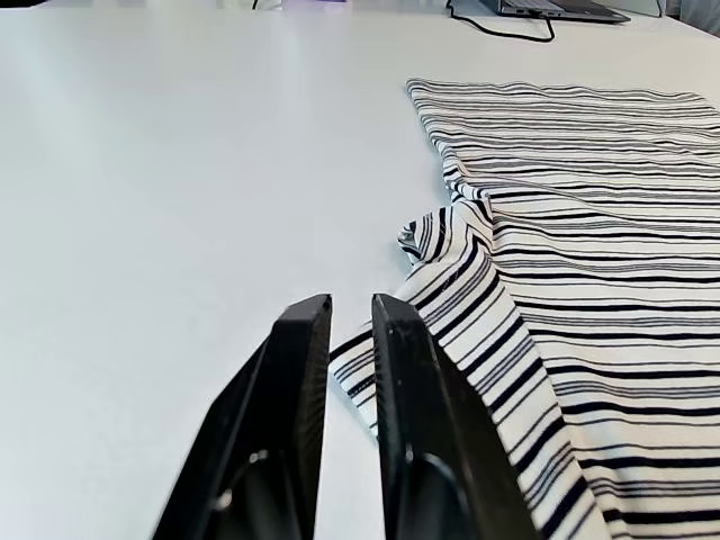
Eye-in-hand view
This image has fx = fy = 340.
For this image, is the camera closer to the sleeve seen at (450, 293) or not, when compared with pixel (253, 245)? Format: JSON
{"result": true}
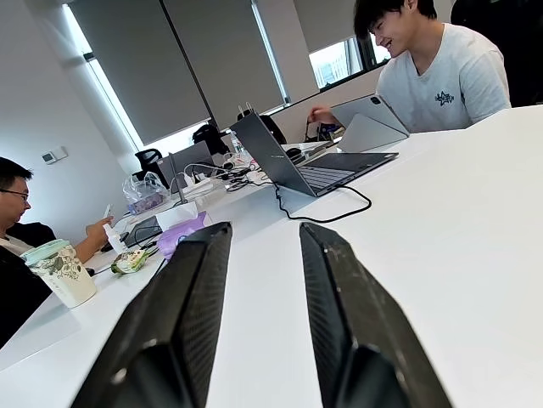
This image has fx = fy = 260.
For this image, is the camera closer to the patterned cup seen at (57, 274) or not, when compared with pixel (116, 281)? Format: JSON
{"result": true}
